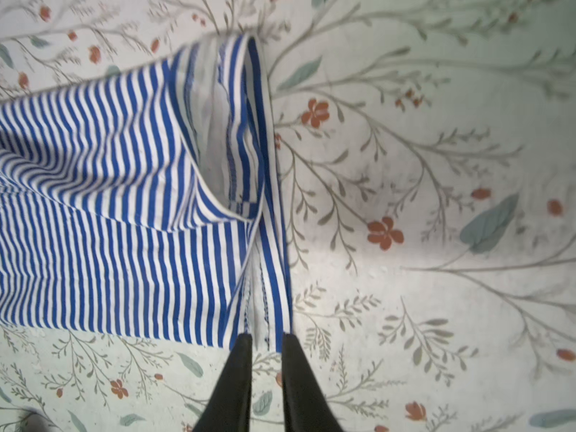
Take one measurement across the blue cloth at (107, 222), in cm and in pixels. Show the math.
True span ≈ 18.8 cm
Edges: (107, 77), (107, 332)
Apparent span = 332 - 77 = 255 px
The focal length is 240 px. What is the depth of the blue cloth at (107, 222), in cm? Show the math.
Distance from the camera = focal length * true span / apparent span = 240 * 18.8 / 255 = 17.7 cm
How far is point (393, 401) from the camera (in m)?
0.149
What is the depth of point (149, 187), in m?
0.165
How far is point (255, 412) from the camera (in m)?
0.177
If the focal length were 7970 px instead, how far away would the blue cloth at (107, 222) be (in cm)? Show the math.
Distance from the camera = focal length * true span / apparent span = 7970 * 18.8 / 255 = 587.6 cm
